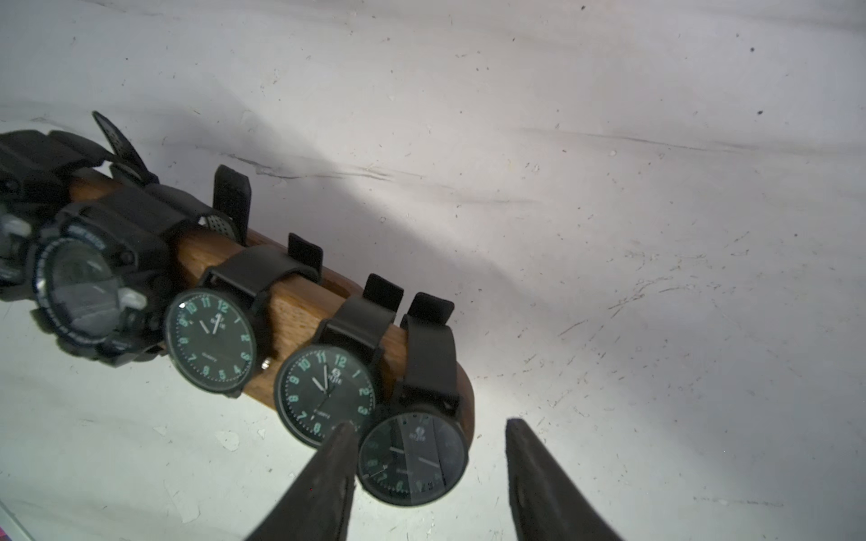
Question: how much do i slide the jaws over and up or down so they're lined up on the watch at [412, 457]
Answer: left by 0.006 metres and down by 0.014 metres

Question: Report the depth value at the watch at [412, 457].
Answer: about 0.104 metres

